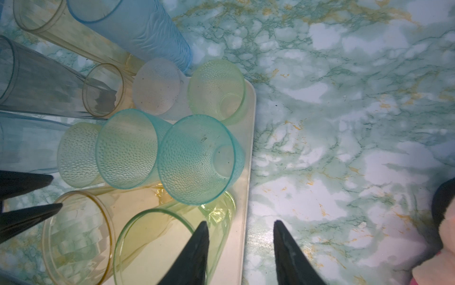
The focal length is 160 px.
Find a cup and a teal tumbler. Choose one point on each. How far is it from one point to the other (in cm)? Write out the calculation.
Cup: at (217, 81), depth ~ 19.1 cm
Teal tumbler: at (201, 133), depth ~ 15.2 cm
Difference across the image ~ 5.9 cm
Depth difference = 19.1 - 15.2 = 3.9 cm
Straight-line distance = sqrt(difference across the image**2 + depth difference**2) = sqrt(5.9**2 + 3.9**2) = 7.1 cm
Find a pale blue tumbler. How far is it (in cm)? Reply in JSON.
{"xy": [136, 24], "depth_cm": 17.7}
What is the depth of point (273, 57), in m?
0.263
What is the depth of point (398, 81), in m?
0.225
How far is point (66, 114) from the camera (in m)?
0.248
